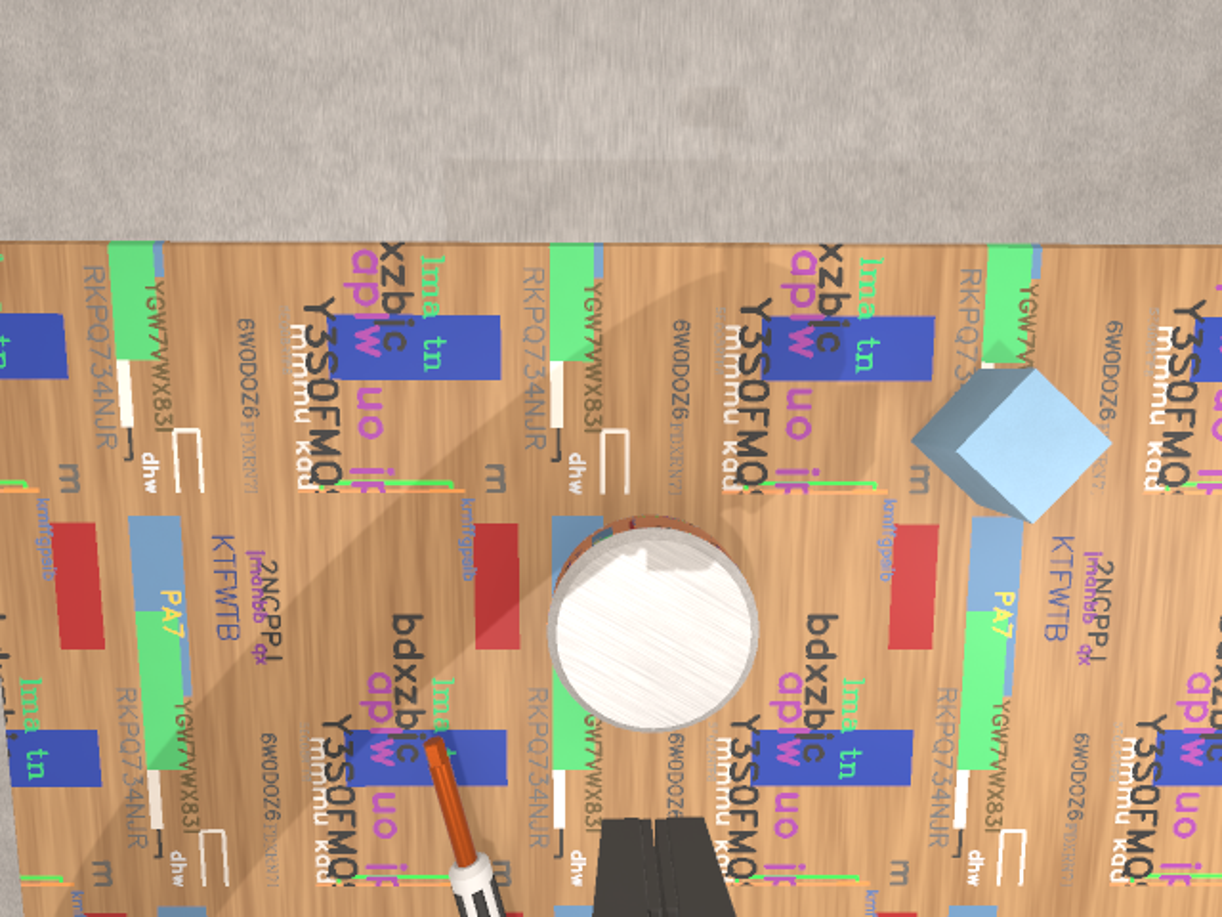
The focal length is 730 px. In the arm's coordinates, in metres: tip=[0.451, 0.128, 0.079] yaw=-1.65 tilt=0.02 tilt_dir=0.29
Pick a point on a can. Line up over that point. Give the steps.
Can: at (652, 625)
Going straight down, the gripper lands at: (633, 637)
Error right in the image ≈ 0.008 m
Error up in the image ≈ 0.005 m
Image right, in the arm's axes = (cos(yaw), sin(yaw)) = (cos(-1.65), sin(-1.65)) = (-0.079, -0.997)
Image up, in the arm's axes = (-sin(yaw), cos(yaw)) = (0.997, -0.079)
Move = error right × image right + error up × image up = 0.008 × (-0.079, -0.997) + 0.005 × (0.997, -0.079) = (0.004, -0.008) m
Goal = tip + move = (0.451, 0.128) + (0.004, -0.008) = (0.455, 0.120) m
Distance to move = √(0.004² + (-0.008)²) = 0.009 m
Lined up already (within 0.02 m)? 0.009 < 0.02, so yes
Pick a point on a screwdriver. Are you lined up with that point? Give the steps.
Screwdriver: at (468, 862)
Going straight down, the gripper lands at: (633, 637)
Error right in the image ≈ -0.073 m
Error up in the image ≈ -0.109 m
Image right, in the arm's axes = (cos(yaw), sin(yaw)) = (cos(-1.65), sin(-1.65)) = (-0.079, -0.997)
Image up, in the arm's axes = (-sin(yaw), cos(yaw)) = (0.997, -0.079)
Move = error right × image right + error up × image up = -0.073 × (-0.079, -0.997) + (-0.109) × (0.997, -0.079) = (-0.103, 0.081) m
Goal = tip + move = (0.451, 0.128) + (-0.103, 0.081) = (0.348, 0.209) m
Distance to move = √((-0.103)² + 0.081²) = 0.131 m
Lined up (within 0.02 m)? 0.131 ≥ 0.02, so no
